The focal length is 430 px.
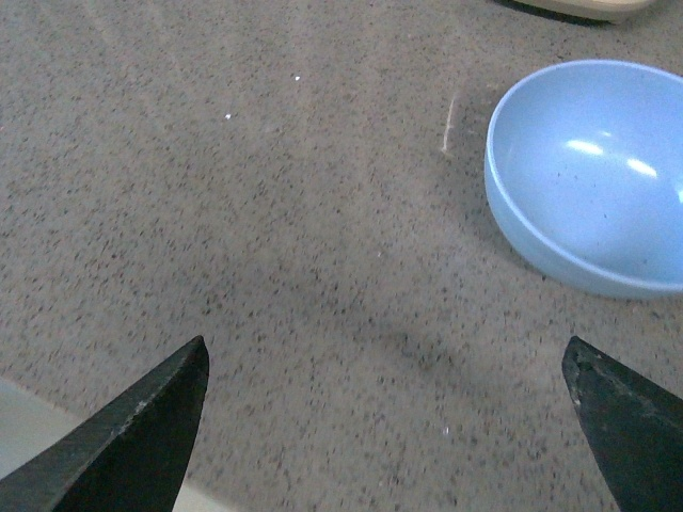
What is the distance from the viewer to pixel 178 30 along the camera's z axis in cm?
33.6

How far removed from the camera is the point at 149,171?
0.884ft

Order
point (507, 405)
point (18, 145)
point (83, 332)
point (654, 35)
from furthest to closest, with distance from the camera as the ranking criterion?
point (654, 35) > point (18, 145) > point (83, 332) > point (507, 405)

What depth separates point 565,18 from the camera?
33.0 centimetres

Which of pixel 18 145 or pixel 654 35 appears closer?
pixel 18 145

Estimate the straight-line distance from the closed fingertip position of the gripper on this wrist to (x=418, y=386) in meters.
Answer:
0.114

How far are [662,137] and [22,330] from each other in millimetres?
367

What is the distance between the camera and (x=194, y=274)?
23.6 cm

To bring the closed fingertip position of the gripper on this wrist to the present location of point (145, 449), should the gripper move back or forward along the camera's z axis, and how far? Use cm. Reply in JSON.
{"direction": "back", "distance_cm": 2.8}

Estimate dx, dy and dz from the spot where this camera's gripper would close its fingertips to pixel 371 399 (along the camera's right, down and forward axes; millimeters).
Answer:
(6, 44, 101)

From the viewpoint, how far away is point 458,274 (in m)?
0.232

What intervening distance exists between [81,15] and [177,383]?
39.2cm

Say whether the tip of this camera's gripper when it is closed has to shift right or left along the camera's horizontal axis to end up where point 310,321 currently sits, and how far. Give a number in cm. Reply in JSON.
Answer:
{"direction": "left", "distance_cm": 2.5}

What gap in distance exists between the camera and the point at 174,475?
0.085 metres

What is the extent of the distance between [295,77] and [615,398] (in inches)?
11.36

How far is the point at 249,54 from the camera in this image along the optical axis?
0.320 metres

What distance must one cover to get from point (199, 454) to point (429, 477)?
10.5 cm

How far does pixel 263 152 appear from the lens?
275 millimetres

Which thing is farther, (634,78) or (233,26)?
(233,26)

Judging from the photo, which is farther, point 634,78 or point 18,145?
point 18,145

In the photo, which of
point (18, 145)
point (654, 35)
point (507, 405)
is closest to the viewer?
point (507, 405)

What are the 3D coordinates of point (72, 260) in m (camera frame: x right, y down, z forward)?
(-0.154, -0.001, 0.242)

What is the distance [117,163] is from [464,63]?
0.251 metres

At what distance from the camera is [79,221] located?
25.3cm

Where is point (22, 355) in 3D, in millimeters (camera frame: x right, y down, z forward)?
(-164, 48, 218)

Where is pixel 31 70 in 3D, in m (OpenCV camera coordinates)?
(-0.233, -0.144, 0.317)

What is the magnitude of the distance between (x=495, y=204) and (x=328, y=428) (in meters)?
0.132
